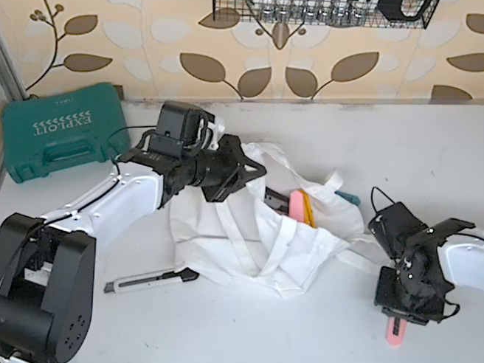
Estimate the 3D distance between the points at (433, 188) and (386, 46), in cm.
31.4
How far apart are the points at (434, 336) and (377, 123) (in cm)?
49.9
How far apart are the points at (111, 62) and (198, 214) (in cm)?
40.9
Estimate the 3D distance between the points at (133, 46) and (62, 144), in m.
0.25
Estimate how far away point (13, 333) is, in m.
0.51
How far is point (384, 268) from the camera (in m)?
0.86
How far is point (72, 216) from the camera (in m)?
0.55
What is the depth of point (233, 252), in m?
0.96
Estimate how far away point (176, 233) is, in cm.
100.3
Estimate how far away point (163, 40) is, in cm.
114.1
